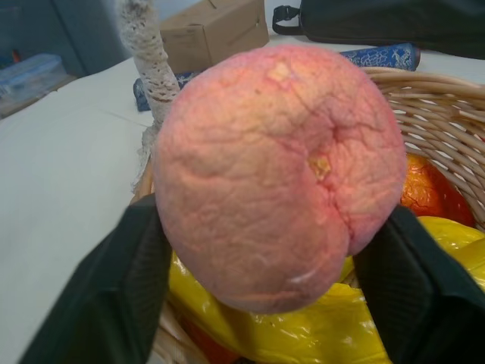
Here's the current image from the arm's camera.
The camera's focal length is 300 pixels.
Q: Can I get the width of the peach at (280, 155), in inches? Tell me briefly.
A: For the peach at (280, 155), the width is 2.2 inches.
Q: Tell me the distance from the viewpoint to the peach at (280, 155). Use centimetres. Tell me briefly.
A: The z-distance from the camera to the peach at (280, 155) is 6.0 centimetres.
